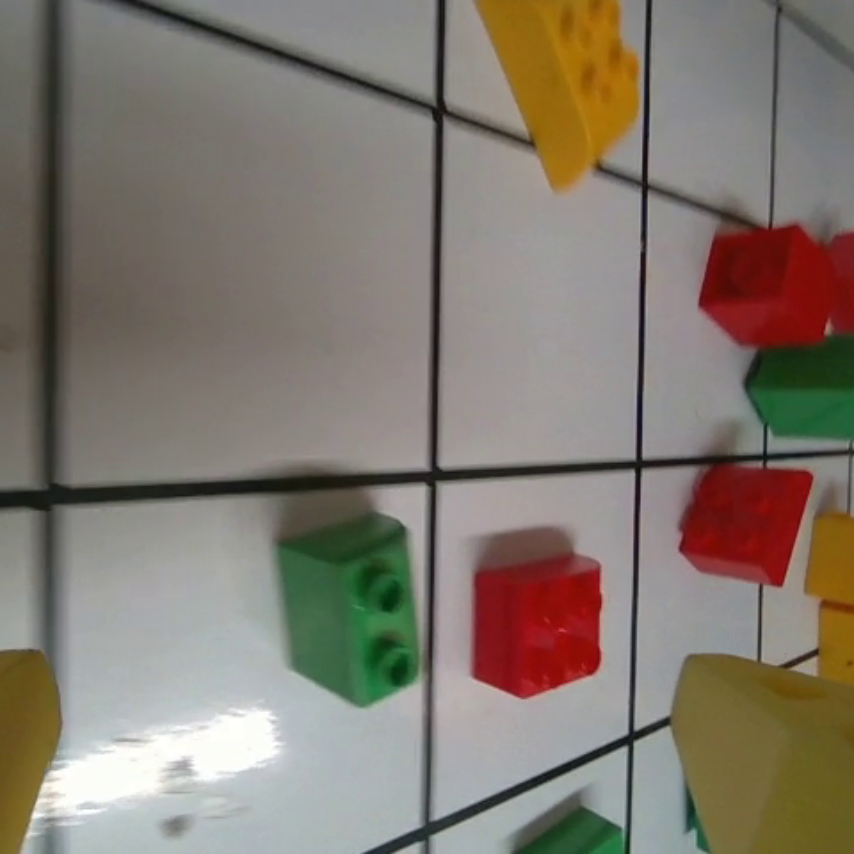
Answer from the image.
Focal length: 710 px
Sweeping a ruler's edge top-to-bottom across the picture, which object does it meet first, the small glossy red plastic brick at <767, 285> or the red lego at <538, 609>?
the small glossy red plastic brick
If both were identical tools, which would look larger to this wrist camera, the green brick at <347, 579> or the small glossy red plastic brick at <767, 285>?
the green brick
If a robot used the small glossy red plastic brick at <767, 285>'s position as its estimate of where the red lego at <538, 609> is, which way would that estimate be off in the image, left or right?
right
A time-of-flight sensor at the camera times light round trips. Which gives the longer round trip: the green brick at <347, 579> or the small glossy red plastic brick at <767, 285>?
the small glossy red plastic brick
To push the small glossy red plastic brick at <767, 285> closer to the yellow brick at <568, 63>, which way in the camera image should the gripper shove it, right or left?
left
To grab the red lego at <538, 609>, should the gripper head left or right in the camera's view?
right
